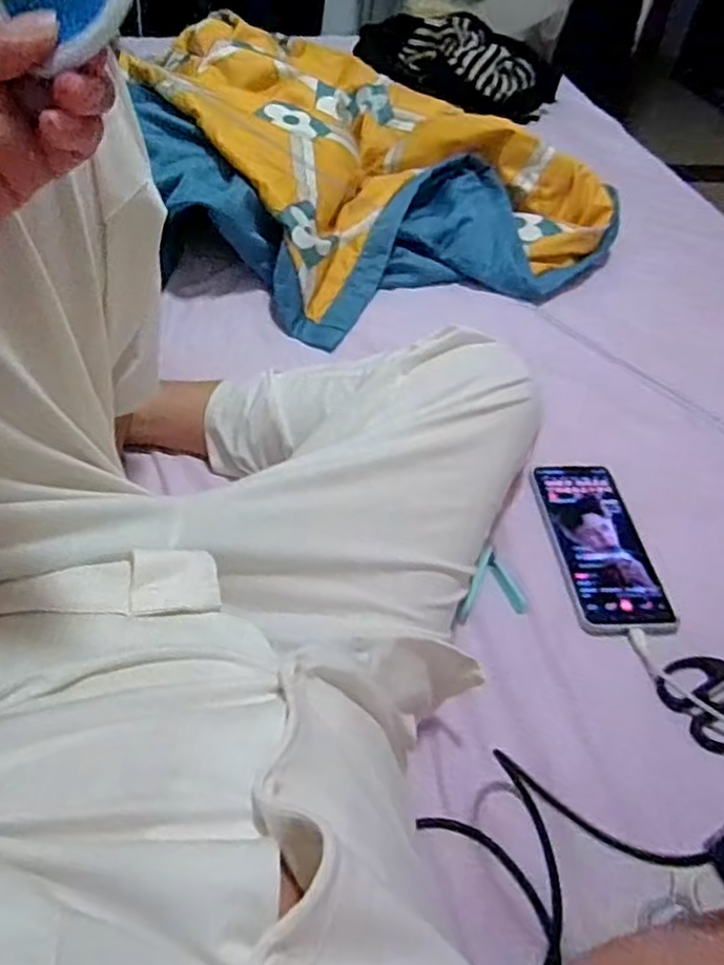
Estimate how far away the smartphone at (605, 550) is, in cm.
59.8
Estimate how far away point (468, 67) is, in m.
1.236
